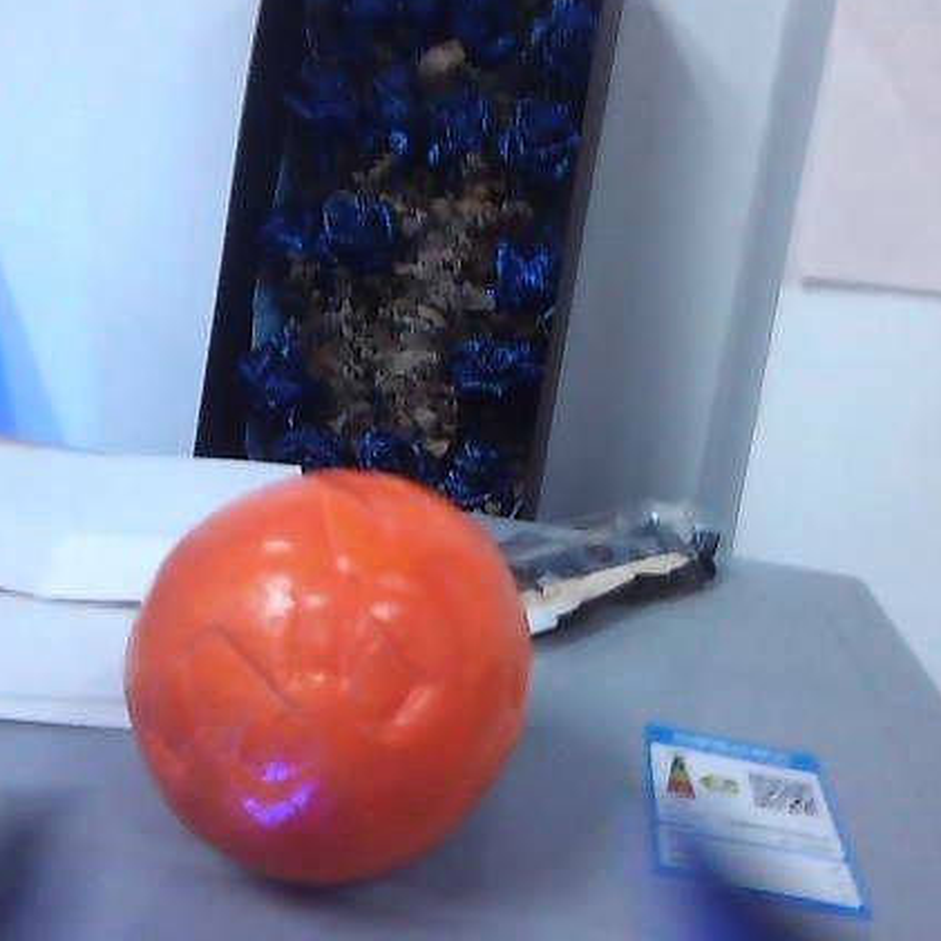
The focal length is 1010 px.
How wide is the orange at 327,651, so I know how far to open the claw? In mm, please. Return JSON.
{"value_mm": 72}
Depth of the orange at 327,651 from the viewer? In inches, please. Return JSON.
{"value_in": 6.6}
